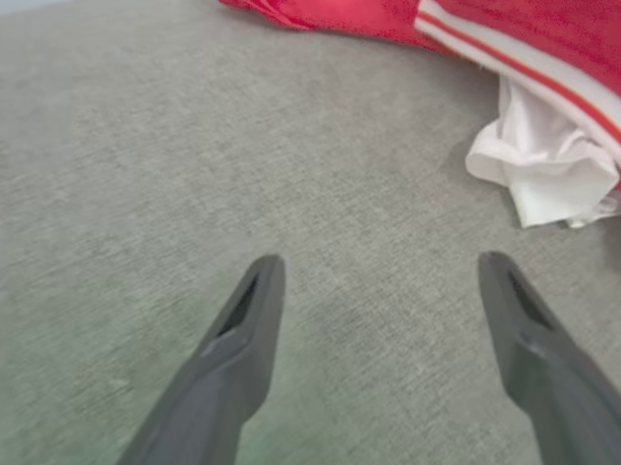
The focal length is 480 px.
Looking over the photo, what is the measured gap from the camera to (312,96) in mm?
199

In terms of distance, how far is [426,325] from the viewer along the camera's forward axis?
0.488ft

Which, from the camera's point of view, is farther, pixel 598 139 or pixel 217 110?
pixel 217 110

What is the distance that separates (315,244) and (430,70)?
10.8 cm

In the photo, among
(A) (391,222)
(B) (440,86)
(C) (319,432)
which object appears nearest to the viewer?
(C) (319,432)

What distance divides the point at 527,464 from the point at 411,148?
4.47 inches

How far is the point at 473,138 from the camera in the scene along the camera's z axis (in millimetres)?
191

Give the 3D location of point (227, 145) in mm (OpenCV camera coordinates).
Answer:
(-30, -32, 182)

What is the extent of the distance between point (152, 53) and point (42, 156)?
0.064m

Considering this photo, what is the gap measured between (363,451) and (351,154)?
101 mm

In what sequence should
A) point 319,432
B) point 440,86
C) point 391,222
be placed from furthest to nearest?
point 440,86
point 391,222
point 319,432

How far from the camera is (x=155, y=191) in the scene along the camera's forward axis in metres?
0.170

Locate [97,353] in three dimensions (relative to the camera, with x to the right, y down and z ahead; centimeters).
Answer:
(-5.6, 3.2, 14.1)

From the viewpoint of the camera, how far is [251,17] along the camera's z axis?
22.6cm

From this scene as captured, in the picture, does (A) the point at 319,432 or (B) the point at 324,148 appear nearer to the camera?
(A) the point at 319,432

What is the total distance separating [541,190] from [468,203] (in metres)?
0.027

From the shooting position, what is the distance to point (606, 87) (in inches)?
6.01

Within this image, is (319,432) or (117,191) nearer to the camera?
(319,432)

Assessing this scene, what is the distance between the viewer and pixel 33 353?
140 mm

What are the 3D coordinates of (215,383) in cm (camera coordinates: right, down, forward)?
(-1.4, 2.3, 7.8)

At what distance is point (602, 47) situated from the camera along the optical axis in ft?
0.493

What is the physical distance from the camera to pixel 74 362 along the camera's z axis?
13.9 centimetres

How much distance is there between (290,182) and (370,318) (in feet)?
0.184
